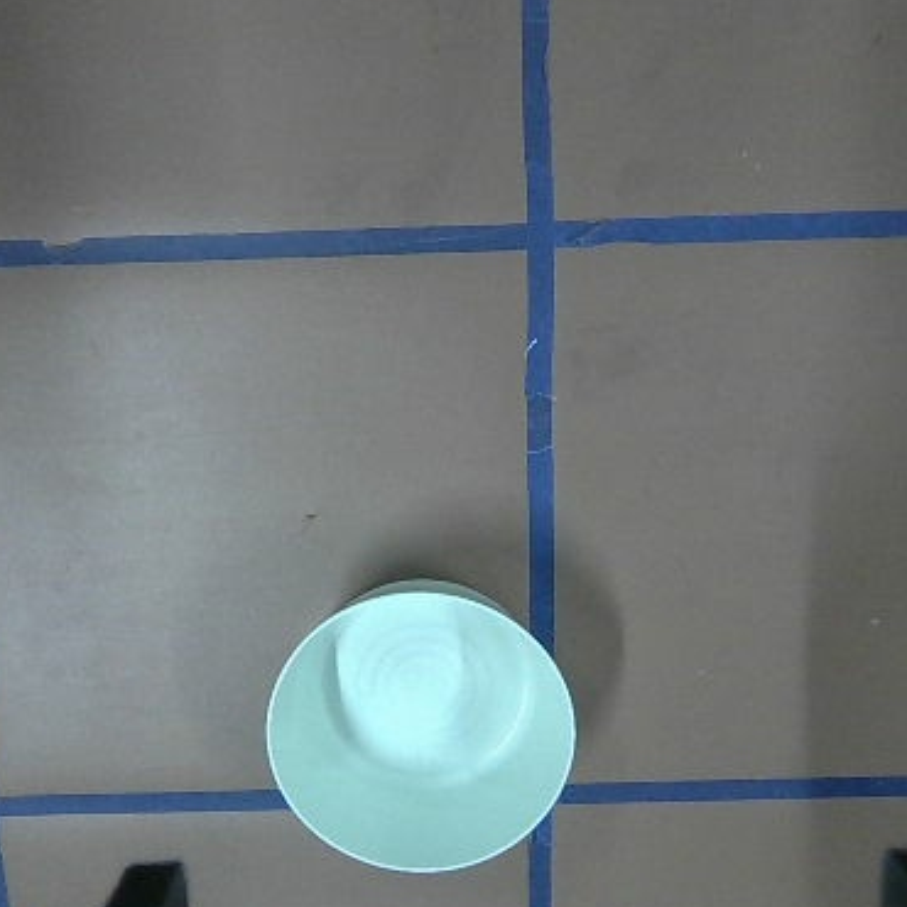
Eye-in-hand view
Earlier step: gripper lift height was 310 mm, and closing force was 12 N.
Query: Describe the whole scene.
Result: A pale mint-green, round, open container sits on a grayish-brown surface marked with a grid of blue tape. It covers part of a tape crossing near the bottom of the view and casts soft shadows. Dark gripper tips show at the bottom edge.
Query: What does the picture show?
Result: An empty, pale mint-green bowl-like container on a gray-brown surface crossed by strips of blue tape.
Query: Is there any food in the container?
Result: No, it's empty.
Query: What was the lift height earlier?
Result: The lift height was 310 mm.
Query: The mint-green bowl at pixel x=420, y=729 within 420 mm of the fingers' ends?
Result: yes
